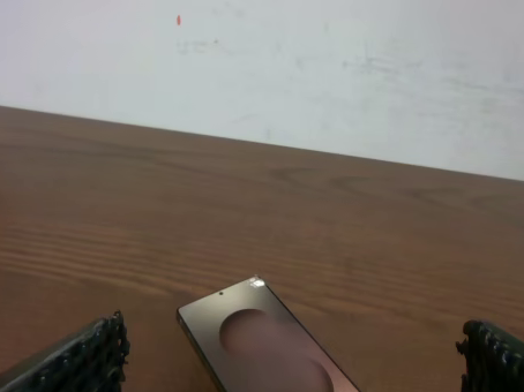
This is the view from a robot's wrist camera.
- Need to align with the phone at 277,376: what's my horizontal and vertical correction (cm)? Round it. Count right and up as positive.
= -2, -15
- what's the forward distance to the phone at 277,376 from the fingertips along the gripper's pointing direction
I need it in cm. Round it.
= 11
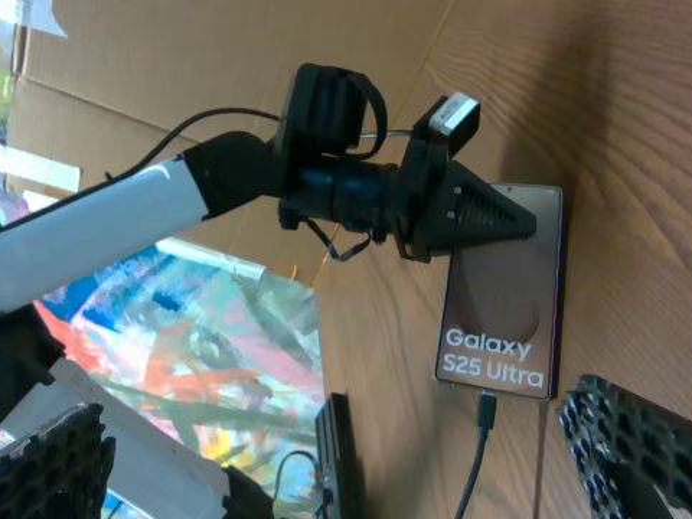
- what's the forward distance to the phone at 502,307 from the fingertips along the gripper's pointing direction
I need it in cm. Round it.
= 22
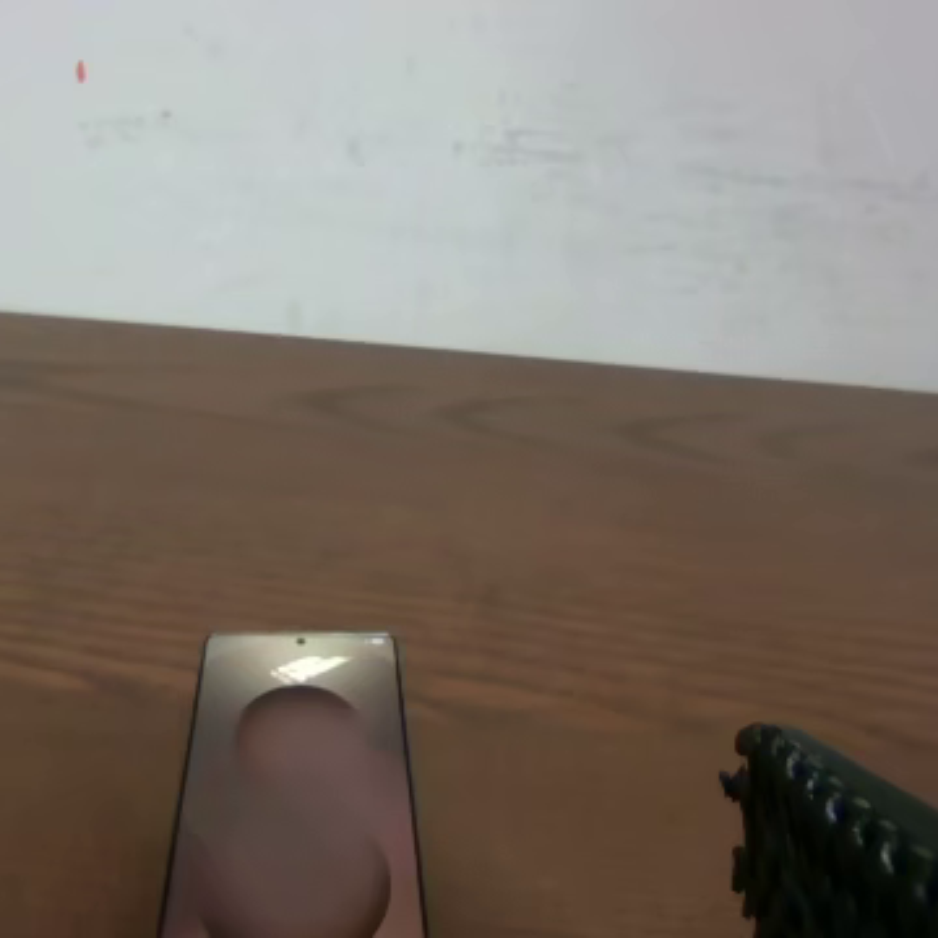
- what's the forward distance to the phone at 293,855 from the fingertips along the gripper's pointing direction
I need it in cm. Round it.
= 11
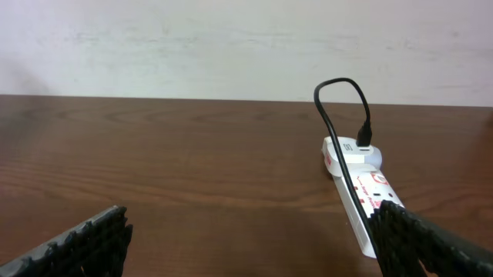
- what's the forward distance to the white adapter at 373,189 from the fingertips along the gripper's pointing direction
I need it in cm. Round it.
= 18
